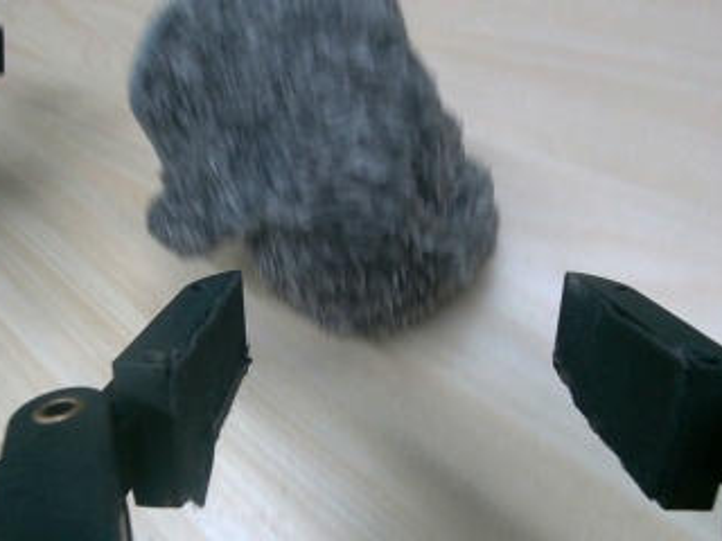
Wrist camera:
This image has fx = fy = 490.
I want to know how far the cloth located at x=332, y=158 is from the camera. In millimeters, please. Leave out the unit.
125
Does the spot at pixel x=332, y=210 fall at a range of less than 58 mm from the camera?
no
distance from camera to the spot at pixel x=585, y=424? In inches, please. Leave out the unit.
6
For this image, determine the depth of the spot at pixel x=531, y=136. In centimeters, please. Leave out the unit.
20
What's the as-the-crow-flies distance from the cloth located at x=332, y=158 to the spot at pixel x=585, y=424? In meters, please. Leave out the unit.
0.11
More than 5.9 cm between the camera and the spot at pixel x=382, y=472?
yes
